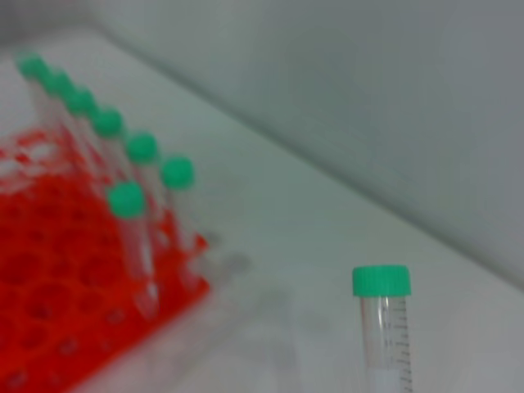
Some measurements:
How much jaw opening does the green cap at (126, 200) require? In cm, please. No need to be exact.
2 cm.
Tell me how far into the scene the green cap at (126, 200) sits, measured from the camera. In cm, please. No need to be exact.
29 cm.
